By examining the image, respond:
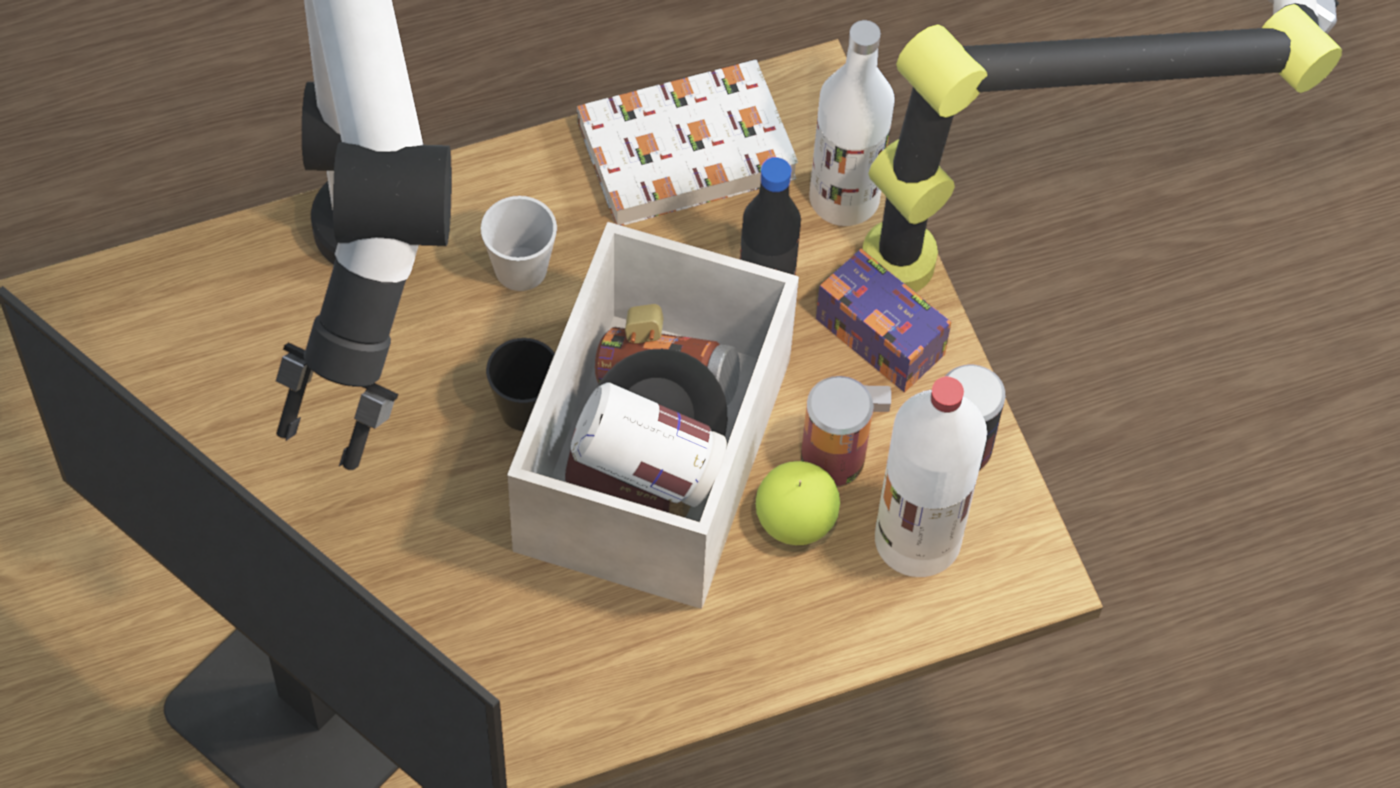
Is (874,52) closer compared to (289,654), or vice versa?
(289,654)

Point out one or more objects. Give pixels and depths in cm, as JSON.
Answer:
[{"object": "jar", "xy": [648, 445], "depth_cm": 286.5}, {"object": "bottle", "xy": [851, 132], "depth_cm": 306.8}]

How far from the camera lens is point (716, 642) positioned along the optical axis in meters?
2.990

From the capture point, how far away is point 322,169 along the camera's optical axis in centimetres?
303.2

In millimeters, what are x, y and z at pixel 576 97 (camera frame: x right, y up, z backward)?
(-174, 418, -4246)

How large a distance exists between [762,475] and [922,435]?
0.308 metres

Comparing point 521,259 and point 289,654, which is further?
point 521,259

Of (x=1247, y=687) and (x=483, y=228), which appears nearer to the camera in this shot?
(x=483, y=228)

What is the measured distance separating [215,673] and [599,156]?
0.698 metres

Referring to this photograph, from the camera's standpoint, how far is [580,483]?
3.011m

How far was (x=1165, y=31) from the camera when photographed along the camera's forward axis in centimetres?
432.6

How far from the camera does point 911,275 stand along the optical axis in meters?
3.158

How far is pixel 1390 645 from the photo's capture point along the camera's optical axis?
152.46 inches

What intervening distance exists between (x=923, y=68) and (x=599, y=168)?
48.1 centimetres

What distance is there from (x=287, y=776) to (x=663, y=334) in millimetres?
576

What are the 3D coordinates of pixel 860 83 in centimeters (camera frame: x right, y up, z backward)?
(16.1, 31.2, -302.9)

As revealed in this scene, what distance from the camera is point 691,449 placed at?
9.438 ft

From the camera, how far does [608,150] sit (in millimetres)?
3225
